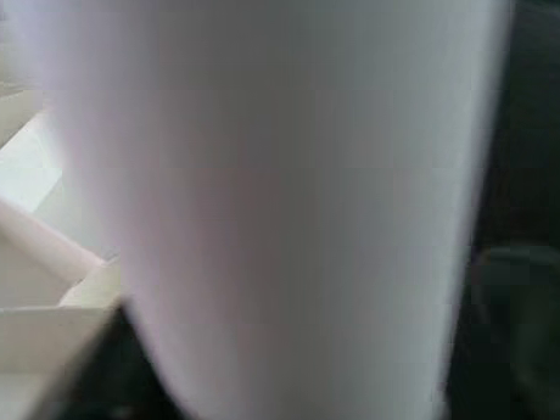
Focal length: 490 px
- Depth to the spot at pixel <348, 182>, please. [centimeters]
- From the viewpoint of this photo, the spot at pixel <348, 182> is 5.1 centimeters away.
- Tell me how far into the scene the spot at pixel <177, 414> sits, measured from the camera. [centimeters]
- The spot at pixel <177, 414> has a depth from the camera of 6.3 centimeters.
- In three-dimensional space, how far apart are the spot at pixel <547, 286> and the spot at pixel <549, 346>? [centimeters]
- The segment joining the spot at pixel <547, 286> and the spot at pixel <549, 346> has a length of 0.9 centimeters.
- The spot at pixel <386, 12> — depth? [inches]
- The spot at pixel <386, 12> has a depth from the camera of 1.7 inches.
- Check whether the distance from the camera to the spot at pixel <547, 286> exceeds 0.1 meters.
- no
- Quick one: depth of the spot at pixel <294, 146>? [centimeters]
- The range from the camera to the spot at pixel <294, 146> is 5.0 centimeters.
